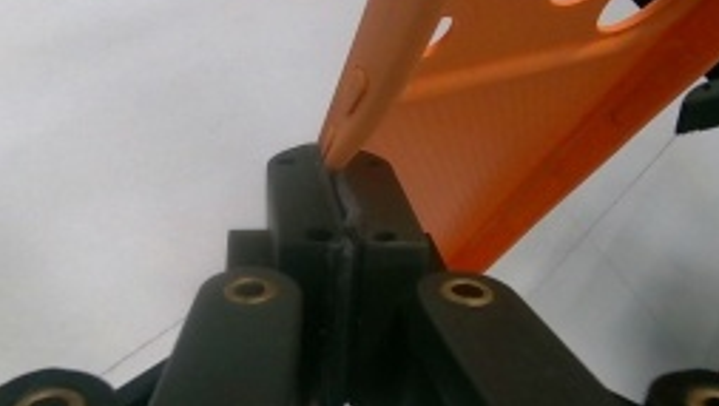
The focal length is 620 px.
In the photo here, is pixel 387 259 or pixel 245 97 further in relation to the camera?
pixel 245 97

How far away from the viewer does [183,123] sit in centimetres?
26.9

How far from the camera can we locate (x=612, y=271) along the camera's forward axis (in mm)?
369

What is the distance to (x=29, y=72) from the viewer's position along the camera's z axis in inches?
9.57

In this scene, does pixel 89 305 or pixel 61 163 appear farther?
pixel 61 163

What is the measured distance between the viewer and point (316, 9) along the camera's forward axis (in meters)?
0.349

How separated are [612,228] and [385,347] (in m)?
0.332

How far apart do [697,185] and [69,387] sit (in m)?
0.476

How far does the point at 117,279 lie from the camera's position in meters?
0.221

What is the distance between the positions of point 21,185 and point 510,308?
0.202 m

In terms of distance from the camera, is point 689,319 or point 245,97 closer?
point 245,97

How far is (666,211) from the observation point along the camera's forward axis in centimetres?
42.5

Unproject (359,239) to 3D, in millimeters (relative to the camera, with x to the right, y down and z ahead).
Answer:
(0, 5, 89)

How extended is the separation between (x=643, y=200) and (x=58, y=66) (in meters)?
0.353

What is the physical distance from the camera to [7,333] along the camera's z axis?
19.2 cm

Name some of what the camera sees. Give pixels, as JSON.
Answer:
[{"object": "phone case", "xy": [589, 69]}]

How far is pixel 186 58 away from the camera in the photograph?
11.31 inches

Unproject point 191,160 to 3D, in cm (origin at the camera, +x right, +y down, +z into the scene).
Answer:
(-7.3, -1.8, 26.2)
